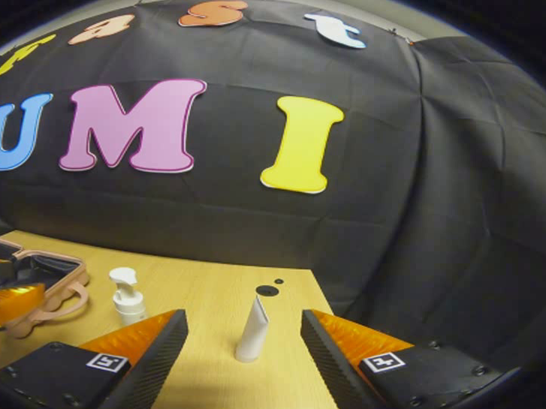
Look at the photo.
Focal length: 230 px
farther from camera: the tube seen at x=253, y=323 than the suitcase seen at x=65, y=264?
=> No
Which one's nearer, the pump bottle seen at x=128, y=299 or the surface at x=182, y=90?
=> The pump bottle seen at x=128, y=299
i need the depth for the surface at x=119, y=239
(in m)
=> 0.523 metres
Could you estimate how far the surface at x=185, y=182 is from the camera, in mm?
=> 501 millimetres
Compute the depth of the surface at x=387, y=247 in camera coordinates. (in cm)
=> 65.5 centimetres
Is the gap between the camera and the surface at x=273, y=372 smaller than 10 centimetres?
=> No
